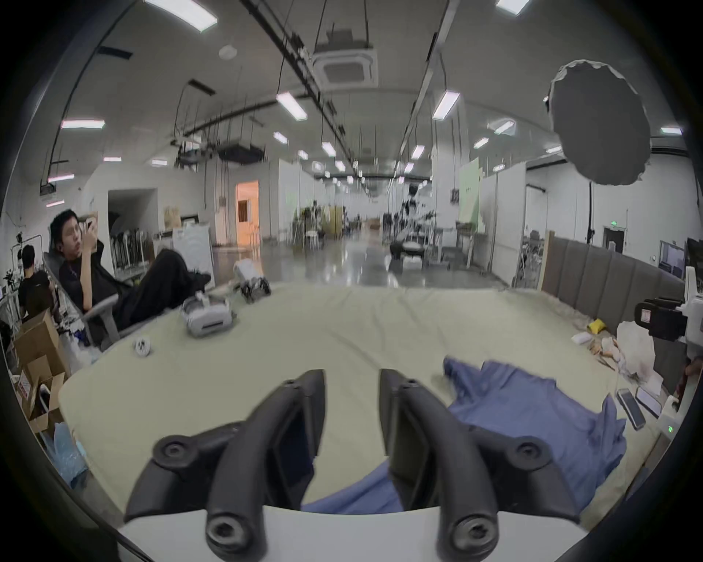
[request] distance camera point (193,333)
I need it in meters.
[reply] approximately 0.532 m
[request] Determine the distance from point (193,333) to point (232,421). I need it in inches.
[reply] approximately 15.2 in
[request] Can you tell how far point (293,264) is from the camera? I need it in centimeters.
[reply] approximately 401.8 cm
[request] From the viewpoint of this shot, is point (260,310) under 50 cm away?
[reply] no
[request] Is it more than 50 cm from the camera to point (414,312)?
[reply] yes
